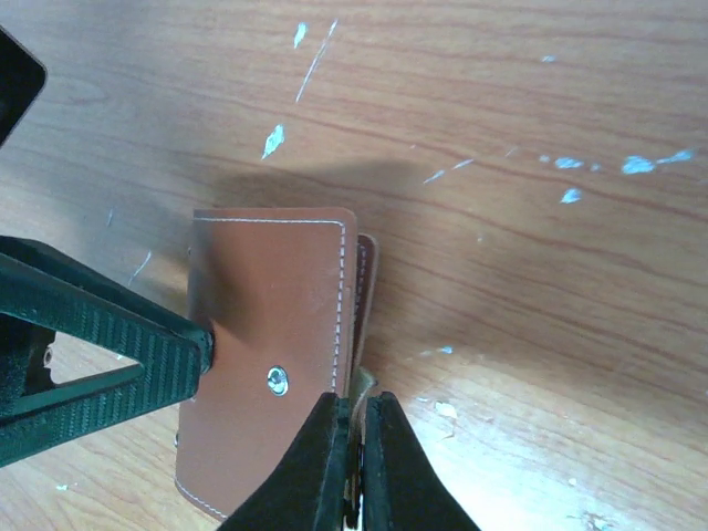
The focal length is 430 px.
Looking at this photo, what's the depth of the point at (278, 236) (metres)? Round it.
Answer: approximately 0.13 m
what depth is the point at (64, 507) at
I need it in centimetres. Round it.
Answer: approximately 21 cm
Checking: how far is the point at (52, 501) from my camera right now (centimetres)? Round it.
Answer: approximately 22 cm
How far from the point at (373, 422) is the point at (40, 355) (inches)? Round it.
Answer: approximately 5 in
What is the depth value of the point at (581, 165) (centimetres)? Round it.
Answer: approximately 11 cm
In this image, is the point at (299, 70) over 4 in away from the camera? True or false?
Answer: true
